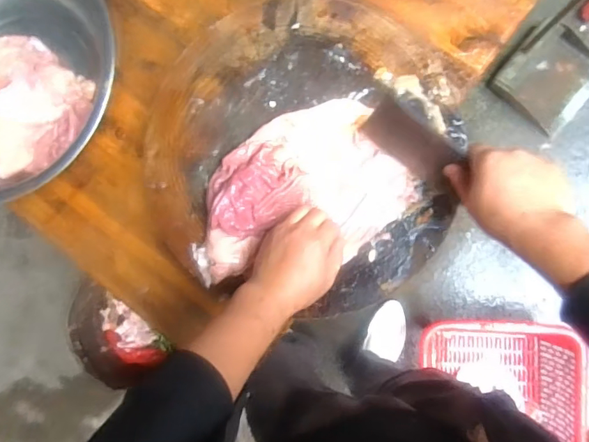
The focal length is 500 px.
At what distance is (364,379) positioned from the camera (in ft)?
3.72

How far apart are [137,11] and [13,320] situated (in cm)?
107.7

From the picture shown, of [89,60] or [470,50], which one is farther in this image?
[89,60]

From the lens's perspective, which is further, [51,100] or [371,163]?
[51,100]

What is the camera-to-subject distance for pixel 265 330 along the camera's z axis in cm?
50.9

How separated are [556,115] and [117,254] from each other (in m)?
1.13

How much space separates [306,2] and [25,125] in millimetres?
435

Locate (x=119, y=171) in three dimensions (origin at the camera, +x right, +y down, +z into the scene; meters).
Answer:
(-0.269, -0.078, 0.767)

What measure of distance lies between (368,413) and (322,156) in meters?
0.30

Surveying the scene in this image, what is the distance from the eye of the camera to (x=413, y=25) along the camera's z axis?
71.6 cm

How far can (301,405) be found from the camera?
60.2cm

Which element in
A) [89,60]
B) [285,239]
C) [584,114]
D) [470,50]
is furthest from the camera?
[584,114]

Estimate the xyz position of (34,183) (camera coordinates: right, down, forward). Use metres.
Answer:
(-0.347, -0.052, 0.668)

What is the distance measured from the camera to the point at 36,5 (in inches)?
29.56

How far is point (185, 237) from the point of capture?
662 mm

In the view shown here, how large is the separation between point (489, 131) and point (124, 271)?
1.01 m

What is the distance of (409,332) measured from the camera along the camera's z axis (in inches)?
51.08

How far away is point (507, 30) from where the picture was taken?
0.69m

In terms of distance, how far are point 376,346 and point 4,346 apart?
1.04 metres

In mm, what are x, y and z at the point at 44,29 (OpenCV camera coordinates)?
(-389, -300, 765)

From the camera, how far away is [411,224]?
0.62 meters

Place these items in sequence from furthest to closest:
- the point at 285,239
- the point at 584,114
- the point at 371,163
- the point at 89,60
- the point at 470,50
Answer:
the point at 584,114
the point at 89,60
the point at 470,50
the point at 371,163
the point at 285,239

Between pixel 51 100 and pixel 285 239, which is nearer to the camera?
pixel 285 239
